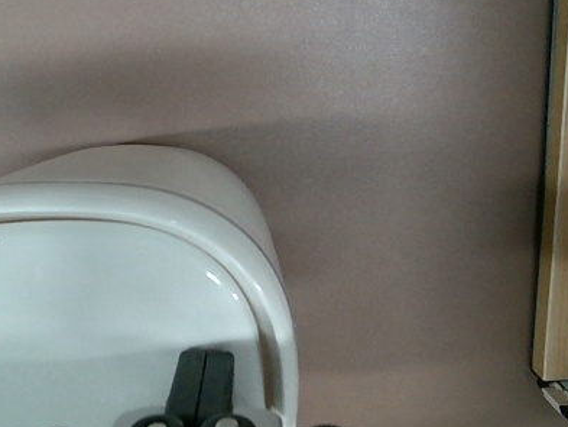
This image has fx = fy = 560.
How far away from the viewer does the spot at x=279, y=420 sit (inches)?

5.6 inches.

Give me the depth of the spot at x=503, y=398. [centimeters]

32.8 centimeters.

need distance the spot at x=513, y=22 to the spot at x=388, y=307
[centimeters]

15.8 centimeters.

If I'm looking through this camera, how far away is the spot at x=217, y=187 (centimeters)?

21.7 centimeters.

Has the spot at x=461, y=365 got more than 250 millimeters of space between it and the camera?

Yes.

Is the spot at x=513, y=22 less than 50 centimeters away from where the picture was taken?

Yes.

